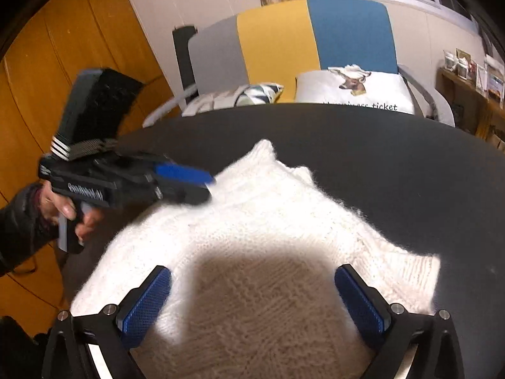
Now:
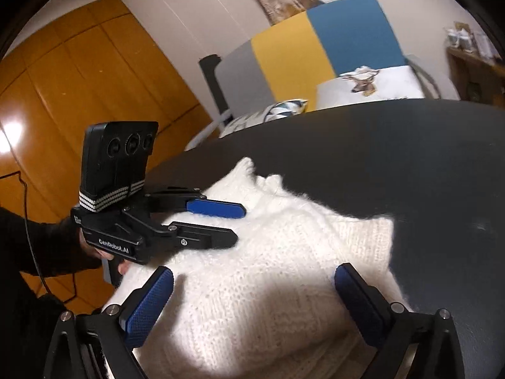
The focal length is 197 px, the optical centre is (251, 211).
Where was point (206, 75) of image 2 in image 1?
[177, 45]
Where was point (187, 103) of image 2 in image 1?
[150, 73]
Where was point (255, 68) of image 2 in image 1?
[234, 45]
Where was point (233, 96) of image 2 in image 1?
[203, 71]
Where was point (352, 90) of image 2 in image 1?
[340, 86]
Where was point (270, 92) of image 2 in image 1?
[245, 72]
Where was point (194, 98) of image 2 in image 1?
[159, 69]
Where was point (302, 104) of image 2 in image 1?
[278, 89]
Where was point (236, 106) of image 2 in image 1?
[204, 82]
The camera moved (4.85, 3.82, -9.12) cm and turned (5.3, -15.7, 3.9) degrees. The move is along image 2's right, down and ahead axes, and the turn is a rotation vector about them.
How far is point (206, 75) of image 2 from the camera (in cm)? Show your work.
Same point in image 1: (177, 45)
Lens distortion: too large to triangulate
Depth by eye ≈ 117.3 cm
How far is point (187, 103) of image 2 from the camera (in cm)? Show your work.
Same point in image 1: (150, 73)
Lens distortion: too large to triangulate
Depth by eye ≈ 151.8 cm
